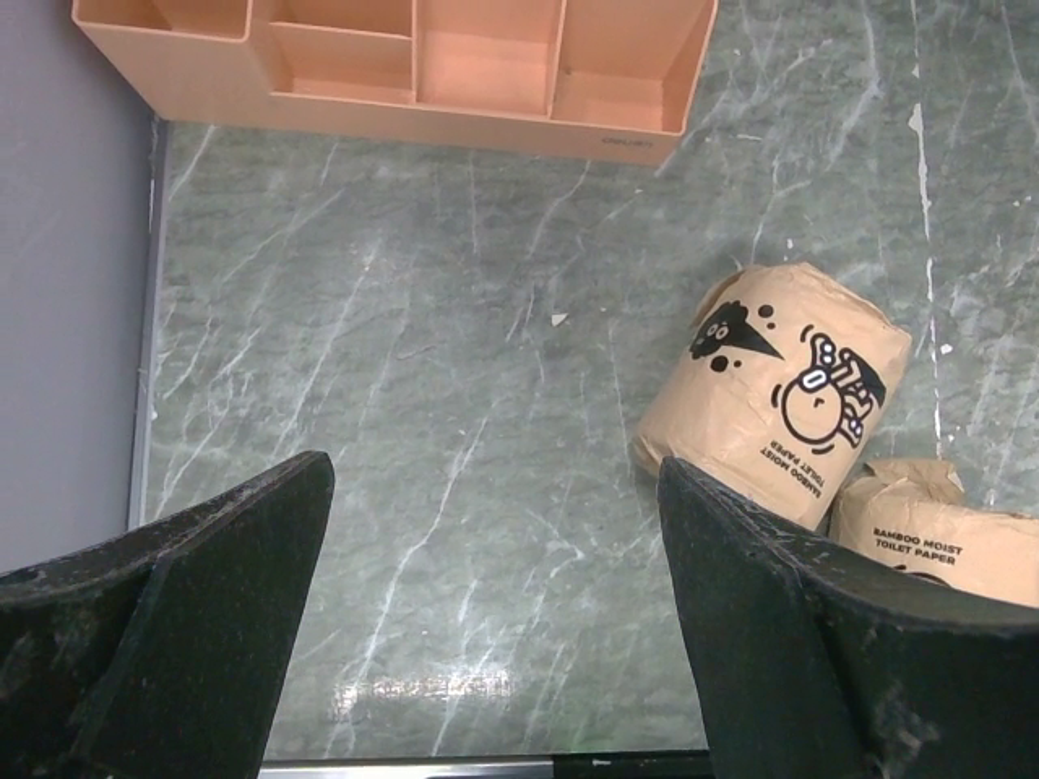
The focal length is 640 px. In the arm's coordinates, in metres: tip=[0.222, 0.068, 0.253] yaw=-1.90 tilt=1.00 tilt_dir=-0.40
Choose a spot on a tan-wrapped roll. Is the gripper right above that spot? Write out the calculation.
Tan-wrapped roll: pixel (781, 388)
Going straight down, the gripper lands at: (485, 473)
Gap right in the picture ≈ 0.140 m
Gap up in the picture ≈ 0.041 m
Picture right, in the arm's axes = (cos(yaw), sin(yaw)) = (cos(-1.90), sin(-1.90)) = (-0.323, -0.946)
Picture up, in the arm's axes = (-sin(yaw), cos(yaw)) = (0.946, -0.323)
Move = gap right × picture right + gap up × picture up = 0.140 × (-0.323, -0.946) + 0.041 × (0.946, -0.323) = (-0.006, -0.146) m
New position = tip + move = (0.222, 0.068) + (-0.006, -0.146) = (0.216, -0.078) m
Length of the move = √((-0.006)² + (-0.146)²) = 0.146 m
Lined up (within 0.02 m)? 0.146 ≥ 0.02, so no
